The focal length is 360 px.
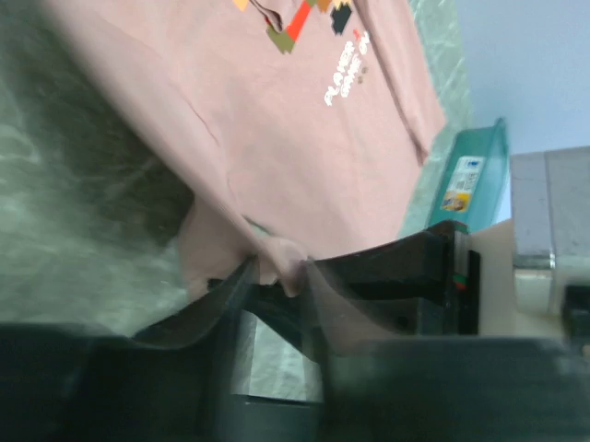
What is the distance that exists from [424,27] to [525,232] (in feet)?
1.870

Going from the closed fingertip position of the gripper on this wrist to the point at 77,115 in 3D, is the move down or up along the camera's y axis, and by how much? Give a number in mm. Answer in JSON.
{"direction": "up", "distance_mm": 82}

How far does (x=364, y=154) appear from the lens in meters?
0.486

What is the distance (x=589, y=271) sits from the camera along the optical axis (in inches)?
3.42

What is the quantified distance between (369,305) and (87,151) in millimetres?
191

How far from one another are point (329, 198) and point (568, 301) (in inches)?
13.84

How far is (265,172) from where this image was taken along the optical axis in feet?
1.128

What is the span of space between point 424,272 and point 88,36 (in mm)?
213

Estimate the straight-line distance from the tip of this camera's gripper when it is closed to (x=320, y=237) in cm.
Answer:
29.5

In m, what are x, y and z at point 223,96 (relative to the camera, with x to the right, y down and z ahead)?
(-0.056, -0.102, 0.288)

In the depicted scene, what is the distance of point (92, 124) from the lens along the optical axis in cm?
22.0

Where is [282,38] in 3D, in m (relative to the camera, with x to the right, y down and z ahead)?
(-0.010, -0.168, 0.325)

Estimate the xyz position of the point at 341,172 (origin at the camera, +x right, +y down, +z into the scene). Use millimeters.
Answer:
(60, -63, 449)

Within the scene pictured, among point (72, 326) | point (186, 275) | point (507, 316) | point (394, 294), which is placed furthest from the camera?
point (186, 275)

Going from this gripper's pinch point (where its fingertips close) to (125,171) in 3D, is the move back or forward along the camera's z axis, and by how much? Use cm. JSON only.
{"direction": "forward", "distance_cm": 9.3}

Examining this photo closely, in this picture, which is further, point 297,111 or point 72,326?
point 297,111

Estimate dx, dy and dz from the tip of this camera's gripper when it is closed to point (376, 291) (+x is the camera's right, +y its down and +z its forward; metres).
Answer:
(0.042, 0.012, 0.006)

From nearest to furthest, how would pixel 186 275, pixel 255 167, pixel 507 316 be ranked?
pixel 507 316 → pixel 186 275 → pixel 255 167

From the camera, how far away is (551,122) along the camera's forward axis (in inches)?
30.79

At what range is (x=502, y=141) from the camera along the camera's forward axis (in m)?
0.834

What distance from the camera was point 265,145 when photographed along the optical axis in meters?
0.337

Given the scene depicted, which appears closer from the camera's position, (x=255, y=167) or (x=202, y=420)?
(x=202, y=420)

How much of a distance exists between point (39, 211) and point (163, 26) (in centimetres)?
14.3

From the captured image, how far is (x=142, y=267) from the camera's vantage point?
26.7 centimetres

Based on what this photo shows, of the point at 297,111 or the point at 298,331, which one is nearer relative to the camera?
the point at 298,331

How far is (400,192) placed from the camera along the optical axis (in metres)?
0.605

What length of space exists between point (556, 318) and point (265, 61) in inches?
11.43
